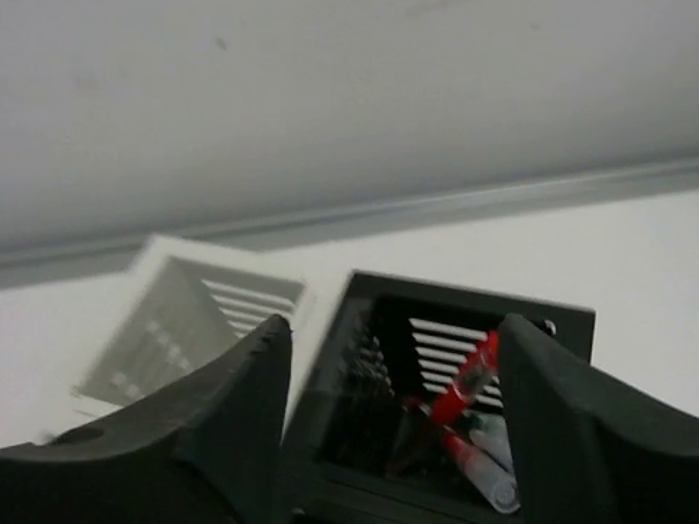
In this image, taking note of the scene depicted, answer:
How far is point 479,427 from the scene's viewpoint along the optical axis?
0.222 meters

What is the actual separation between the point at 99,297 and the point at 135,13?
8.25 inches

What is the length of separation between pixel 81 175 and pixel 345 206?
0.218 metres

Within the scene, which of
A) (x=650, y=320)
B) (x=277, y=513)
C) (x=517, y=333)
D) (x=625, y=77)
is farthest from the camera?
(x=625, y=77)

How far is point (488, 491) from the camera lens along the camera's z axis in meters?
0.193

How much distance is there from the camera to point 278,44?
39.7cm

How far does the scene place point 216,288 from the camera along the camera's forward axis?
292mm

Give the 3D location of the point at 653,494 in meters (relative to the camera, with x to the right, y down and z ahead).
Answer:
(0.031, 0.024, 0.057)

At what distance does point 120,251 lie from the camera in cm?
51.0

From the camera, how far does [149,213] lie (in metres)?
0.518

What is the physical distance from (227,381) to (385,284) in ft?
0.503

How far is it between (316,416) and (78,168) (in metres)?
0.361

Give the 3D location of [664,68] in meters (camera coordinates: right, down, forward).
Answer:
(0.239, -0.147, 0.404)

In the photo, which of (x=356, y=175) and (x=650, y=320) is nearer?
(x=650, y=320)

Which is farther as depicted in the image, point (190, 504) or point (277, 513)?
point (277, 513)

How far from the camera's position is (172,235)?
1.676ft

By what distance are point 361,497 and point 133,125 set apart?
0.356 meters

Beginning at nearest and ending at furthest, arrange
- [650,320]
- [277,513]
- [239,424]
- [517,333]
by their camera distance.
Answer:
[239,424], [517,333], [277,513], [650,320]

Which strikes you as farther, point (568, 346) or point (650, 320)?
point (650, 320)

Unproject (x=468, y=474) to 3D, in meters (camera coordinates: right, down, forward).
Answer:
(0.043, 0.077, 0.207)

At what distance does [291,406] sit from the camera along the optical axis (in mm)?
225

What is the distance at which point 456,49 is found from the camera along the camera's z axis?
397 millimetres

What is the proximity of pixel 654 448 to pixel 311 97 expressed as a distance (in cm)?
40.0
